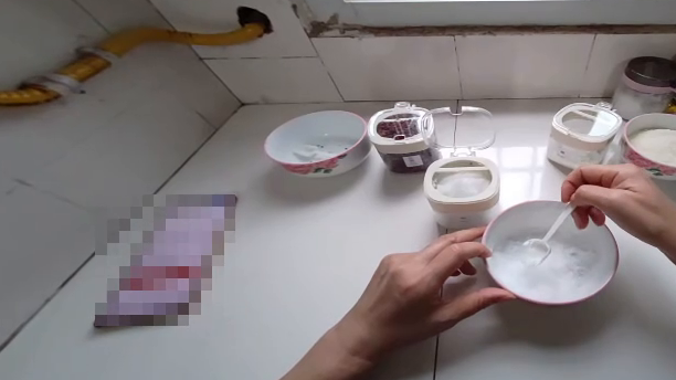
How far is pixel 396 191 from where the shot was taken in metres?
0.447

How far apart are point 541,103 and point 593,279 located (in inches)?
13.46

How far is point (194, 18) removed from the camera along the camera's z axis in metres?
0.531

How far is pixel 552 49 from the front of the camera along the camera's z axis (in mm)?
390

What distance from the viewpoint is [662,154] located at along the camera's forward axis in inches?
11.63

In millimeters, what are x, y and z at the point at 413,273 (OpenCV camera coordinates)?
(55, 83, 280)

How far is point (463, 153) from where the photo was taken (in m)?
0.356

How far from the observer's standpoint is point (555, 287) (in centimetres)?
29.2

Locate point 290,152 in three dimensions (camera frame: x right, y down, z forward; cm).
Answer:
(-5.8, -6.7, 52.7)

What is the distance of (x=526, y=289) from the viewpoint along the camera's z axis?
0.977 feet

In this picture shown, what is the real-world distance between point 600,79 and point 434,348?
0.496m

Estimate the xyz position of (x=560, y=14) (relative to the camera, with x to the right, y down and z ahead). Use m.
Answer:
(0.268, -0.308, 0.355)

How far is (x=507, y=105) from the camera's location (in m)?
0.482

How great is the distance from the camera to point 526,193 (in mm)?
399

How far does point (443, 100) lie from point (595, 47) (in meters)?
0.263

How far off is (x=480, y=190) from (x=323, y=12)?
387 mm

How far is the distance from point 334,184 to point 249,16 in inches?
12.21

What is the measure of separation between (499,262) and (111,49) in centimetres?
51.1
